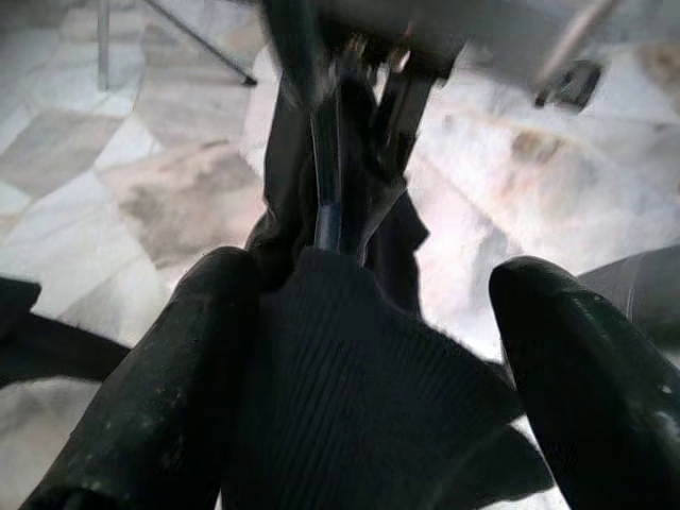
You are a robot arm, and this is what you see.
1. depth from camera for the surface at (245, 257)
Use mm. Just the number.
91
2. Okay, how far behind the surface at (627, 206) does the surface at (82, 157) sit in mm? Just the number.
175
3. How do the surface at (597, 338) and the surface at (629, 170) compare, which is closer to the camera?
surface at (597, 338)
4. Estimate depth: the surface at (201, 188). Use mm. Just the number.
1016
